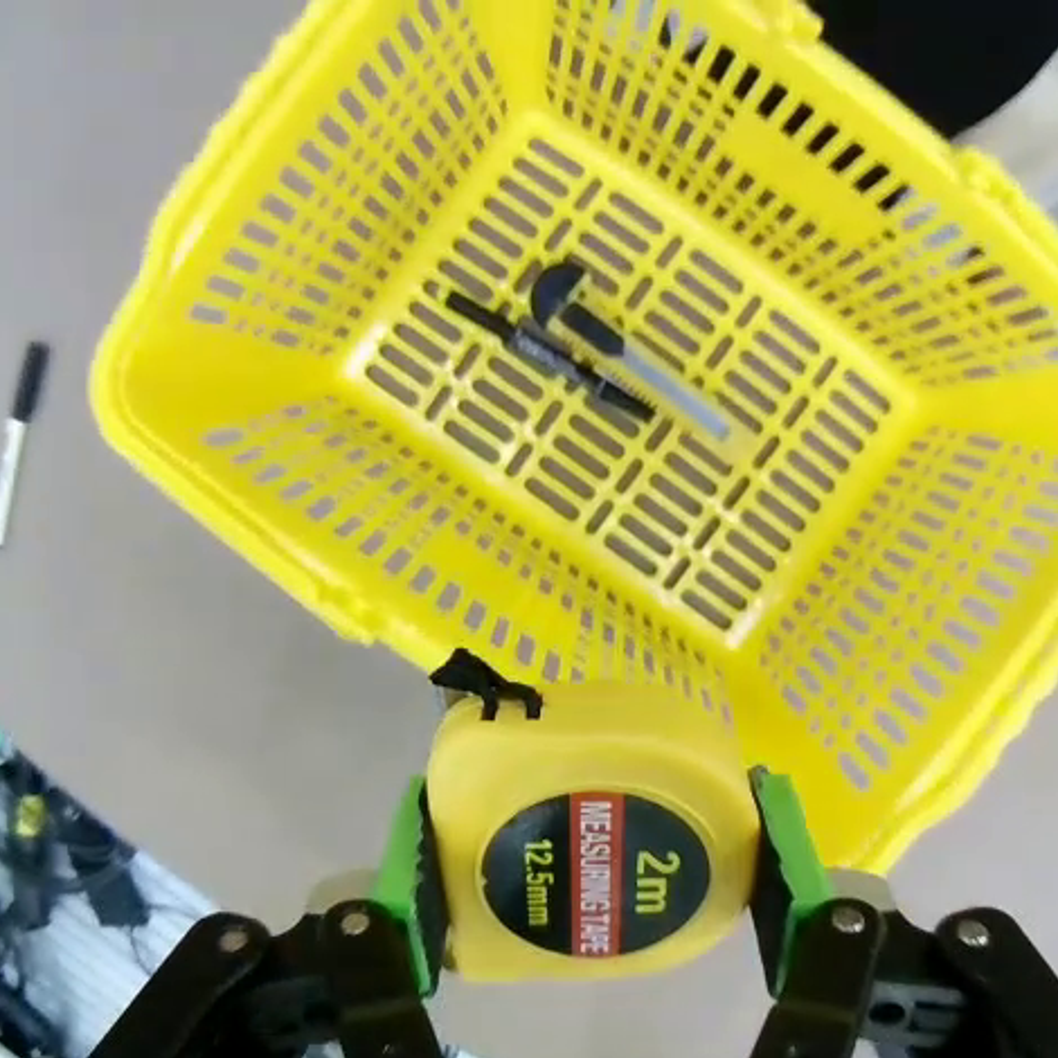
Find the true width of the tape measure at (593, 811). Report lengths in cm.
4.8 cm
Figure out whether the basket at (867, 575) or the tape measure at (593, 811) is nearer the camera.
the tape measure
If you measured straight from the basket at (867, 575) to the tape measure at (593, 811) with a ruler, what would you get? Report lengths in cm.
31.2 cm
